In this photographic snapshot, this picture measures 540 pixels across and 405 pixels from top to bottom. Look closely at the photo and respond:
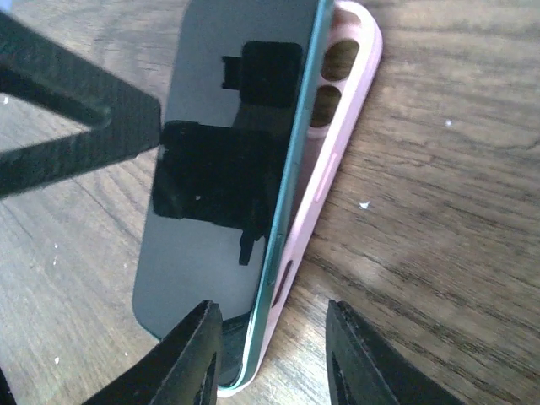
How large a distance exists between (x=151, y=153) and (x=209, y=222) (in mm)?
83

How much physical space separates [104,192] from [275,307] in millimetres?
146

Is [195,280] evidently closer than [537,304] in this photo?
No

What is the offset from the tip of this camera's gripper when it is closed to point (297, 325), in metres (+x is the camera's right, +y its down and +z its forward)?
(0.009, 0.011, 0.027)

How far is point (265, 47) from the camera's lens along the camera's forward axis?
4.33 inches

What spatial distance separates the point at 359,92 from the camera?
10.6 centimetres

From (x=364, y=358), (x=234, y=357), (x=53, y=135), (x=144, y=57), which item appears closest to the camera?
(x=364, y=358)

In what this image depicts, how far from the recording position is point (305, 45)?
0.102 metres

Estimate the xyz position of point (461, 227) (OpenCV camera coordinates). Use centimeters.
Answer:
(5.6, 0.7, 9.5)

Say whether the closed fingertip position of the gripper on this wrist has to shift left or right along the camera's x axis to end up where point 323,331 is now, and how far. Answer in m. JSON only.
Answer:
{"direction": "right", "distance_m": 0.018}

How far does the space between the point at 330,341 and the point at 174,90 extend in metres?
0.111

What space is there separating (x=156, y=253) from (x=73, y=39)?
0.212 meters

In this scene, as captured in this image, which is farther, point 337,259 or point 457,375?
point 337,259

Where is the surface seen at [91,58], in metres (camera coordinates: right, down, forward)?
(-0.126, -0.102, 0.232)

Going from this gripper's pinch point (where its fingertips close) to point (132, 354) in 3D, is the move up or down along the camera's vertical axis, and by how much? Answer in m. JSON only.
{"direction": "down", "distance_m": 0.048}

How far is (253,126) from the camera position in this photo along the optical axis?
11.1cm

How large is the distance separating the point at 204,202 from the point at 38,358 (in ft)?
0.727

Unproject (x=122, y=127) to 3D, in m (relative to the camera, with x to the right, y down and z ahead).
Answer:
(-0.042, -0.021, 0.094)

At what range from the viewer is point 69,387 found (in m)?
0.213

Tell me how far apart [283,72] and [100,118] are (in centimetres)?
5.7

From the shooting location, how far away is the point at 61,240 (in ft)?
0.772

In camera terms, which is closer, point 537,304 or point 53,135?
point 537,304

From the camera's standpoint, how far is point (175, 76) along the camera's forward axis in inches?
5.31

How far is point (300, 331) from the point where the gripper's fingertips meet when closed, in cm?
3.1

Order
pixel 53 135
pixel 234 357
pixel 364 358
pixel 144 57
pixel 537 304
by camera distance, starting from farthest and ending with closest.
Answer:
pixel 53 135 → pixel 144 57 → pixel 234 357 → pixel 537 304 → pixel 364 358

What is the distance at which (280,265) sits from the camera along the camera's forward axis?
11.0 centimetres

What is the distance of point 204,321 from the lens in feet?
0.258
